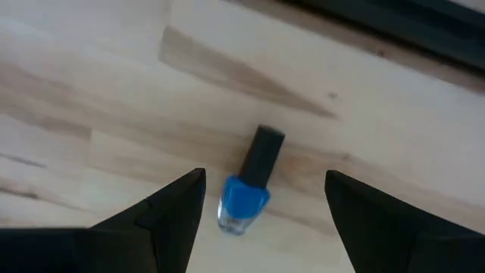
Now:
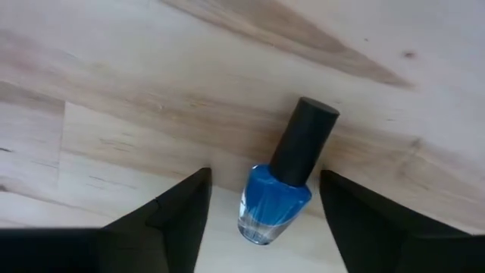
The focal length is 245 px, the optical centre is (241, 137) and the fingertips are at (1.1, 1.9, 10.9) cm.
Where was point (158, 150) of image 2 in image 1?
[158, 164]
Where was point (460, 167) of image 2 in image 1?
[380, 175]
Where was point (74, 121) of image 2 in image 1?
[97, 144]
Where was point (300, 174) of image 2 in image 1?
[262, 181]
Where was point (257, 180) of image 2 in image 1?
[231, 185]
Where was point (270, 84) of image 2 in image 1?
[238, 116]
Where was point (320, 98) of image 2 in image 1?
[273, 125]
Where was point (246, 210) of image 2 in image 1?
[223, 210]
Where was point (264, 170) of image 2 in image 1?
[236, 177]
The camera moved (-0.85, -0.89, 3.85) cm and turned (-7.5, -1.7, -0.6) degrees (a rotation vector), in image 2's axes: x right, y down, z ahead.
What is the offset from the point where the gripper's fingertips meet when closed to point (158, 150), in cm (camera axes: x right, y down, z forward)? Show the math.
Match in image 1: (158, 164)
Lens distortion: small
Corrected for the turn = (158, 164) rotated by (7.5, 1.7, 0.6) degrees = (166, 131)
Disparity in y = 131 - 150 = -19 px
Pixels from centre = 131 - 137 = -6 px
Depth = (focal length · move down - pixels from centre · move ahead) / disparity = (245 · (-0.89) - (-6) · 3.85) / (-19) = (-218.05 - (-23.1)) / (-19) = -194.95 / (-19) = 10.3 cm
Right of the camera = (x - centre x) · depth / focal length = (158 - 241) · 10.3 / 245 = -3.5 cm
Down from the camera = (y - centre y) · depth / focal length = (150 - 137) · 10.3 / 245 = 0.5 cm
Offset = (right, down, depth) - fingertips = (-3.5, 0.5, 10.3) - (1.1, 1.9, 10.9) = (-4.6, -1.4, -0.6) cm
If I closed now, would that point be between the fingertips? maybe
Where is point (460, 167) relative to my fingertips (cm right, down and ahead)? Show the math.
Match in image 1: (380, 175)
Lens distortion: small
Corrected for the turn = (380, 175) rotated by (7.5, 1.7, 0.6) degrees = (388, 144)
Disparity in x = 388 - 460 = -72 px
Pixels from centre = 388 - 241 = 147 px
Depth = (focal length · move right - pixels from centre · move ahead) / disparity = (245 · (-0.85) - 147 · 3.85) / (-72) = (-208.25 - 565.95) / (-72) = -774.2 / (-72) = 10.8 cm
Right of the camera ≈ 9.8 cm
Down from the camera ≈ 1.4 cm
Offset = (right, down, depth) - fingertips = (9.8, 1.4, 10.8) - (1.1, 1.9, 10.9) = (8.7, -0.5, -0.1) cm
If I closed now, would that point be between the fingertips? no
